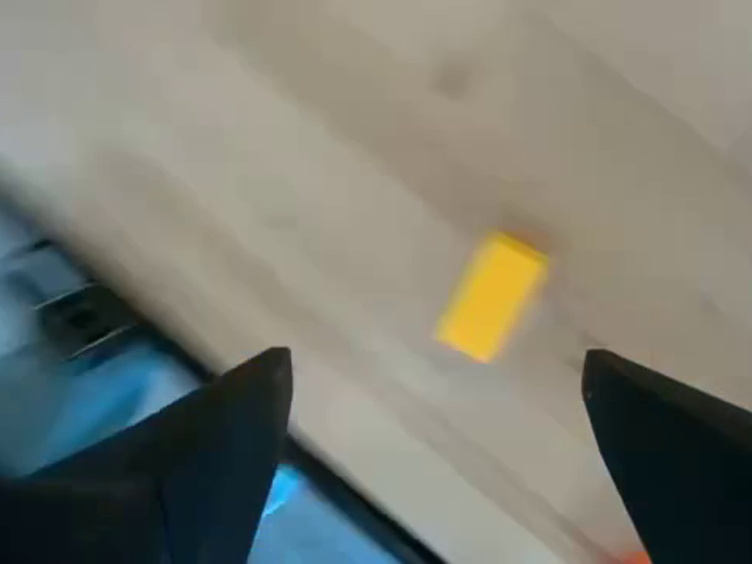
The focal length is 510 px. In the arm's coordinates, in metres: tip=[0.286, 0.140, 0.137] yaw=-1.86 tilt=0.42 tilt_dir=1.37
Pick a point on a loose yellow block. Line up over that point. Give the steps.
Loose yellow block: at (492, 295)
Going straight down, the gripper lands at: (551, 206)
Error right in the picture ≈ -0.020 m
Error up in the picture ≈ -0.041 m
Picture right, in the arm's axes = (cos(yaw), sin(yaw)) = (cos(-1.86), sin(-1.86)) = (-0.285, -0.958)
Picture up, in the arm's axes = (-sin(yaw), cos(yaw)) = (0.958, -0.285)
Move = error right · picture right + error up · picture up = -0.020 · (-0.285, -0.958) + (-0.041) · (0.958, -0.285) = (-0.034, 0.031) m
Goal = tip + move = (0.286, 0.140) + (-0.034, 0.031) = (0.252, 0.171) m
Distance to move = √((-0.034)² + 0.031²) = 0.046 m
Lined up before moving (within 0.02 m)? 0.046 ≥ 0.02, so no
